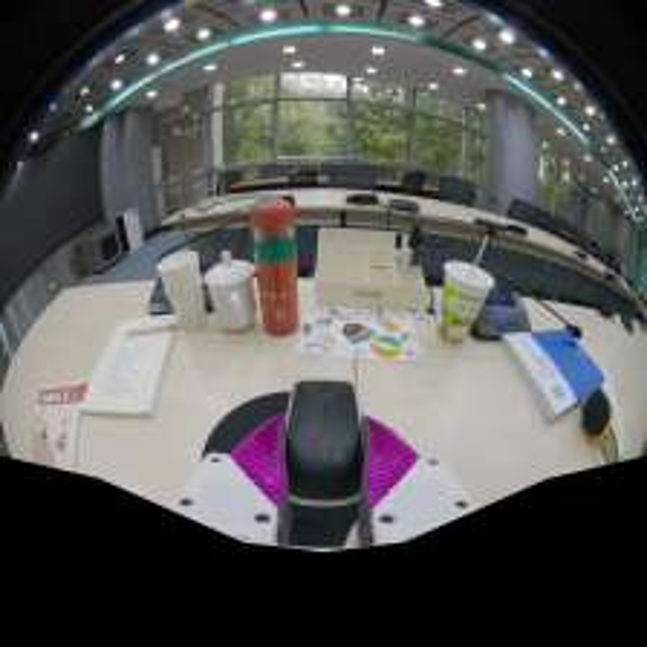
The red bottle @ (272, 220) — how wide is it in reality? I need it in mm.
Around 57 millimetres across.
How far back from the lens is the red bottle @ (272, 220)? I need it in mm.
Its depth is about 328 millimetres.
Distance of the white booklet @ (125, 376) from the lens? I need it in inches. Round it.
Estimated at 13 inches.
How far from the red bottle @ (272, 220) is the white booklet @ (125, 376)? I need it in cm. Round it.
Roughly 36 centimetres in a straight line.
